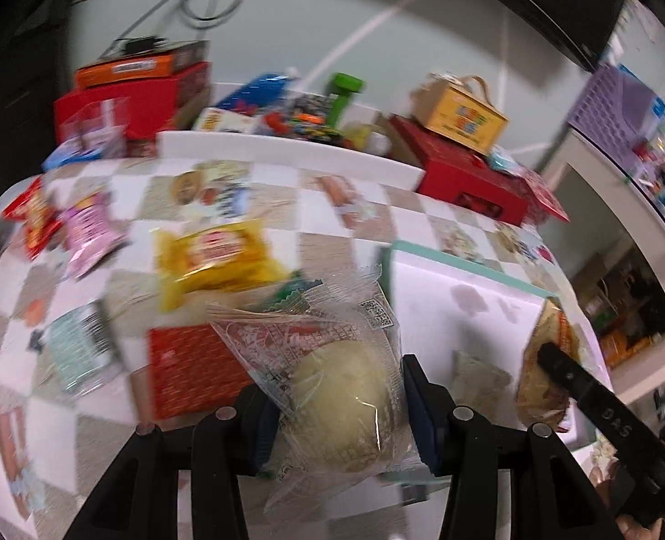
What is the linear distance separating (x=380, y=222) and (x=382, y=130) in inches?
9.74

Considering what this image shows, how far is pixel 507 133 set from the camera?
25.62 inches

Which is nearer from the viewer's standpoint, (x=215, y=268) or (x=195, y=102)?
(x=215, y=268)

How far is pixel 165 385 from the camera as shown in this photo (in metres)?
0.14

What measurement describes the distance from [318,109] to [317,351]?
56.7cm

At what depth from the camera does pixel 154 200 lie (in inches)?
10.13

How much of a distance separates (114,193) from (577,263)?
2029 millimetres

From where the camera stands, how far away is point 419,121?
58.5 centimetres

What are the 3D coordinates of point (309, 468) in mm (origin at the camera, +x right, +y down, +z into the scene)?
(-9, 74, 85)

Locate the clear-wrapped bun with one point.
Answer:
[343,405]

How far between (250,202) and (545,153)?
38.14 inches

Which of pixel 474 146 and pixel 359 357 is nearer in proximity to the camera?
pixel 359 357

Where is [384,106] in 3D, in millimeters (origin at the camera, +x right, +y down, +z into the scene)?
(125, -411, 602)

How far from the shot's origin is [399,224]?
0.35 m

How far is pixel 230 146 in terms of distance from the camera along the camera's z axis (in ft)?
1.11

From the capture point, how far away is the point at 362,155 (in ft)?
1.26

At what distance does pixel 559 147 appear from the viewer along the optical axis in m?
0.62

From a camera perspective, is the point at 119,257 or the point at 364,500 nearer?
the point at 364,500
